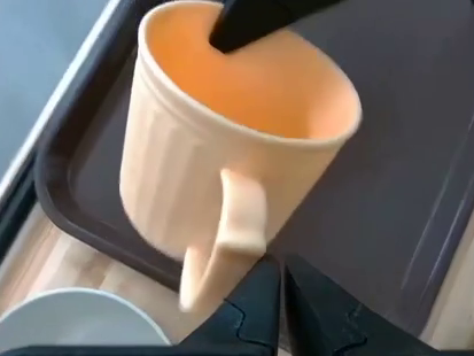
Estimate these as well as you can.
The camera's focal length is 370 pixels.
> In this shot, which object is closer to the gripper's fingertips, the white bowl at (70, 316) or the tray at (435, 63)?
white bowl
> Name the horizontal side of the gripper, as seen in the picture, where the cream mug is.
left
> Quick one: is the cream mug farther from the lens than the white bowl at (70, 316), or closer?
closer
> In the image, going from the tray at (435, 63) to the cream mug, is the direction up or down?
down
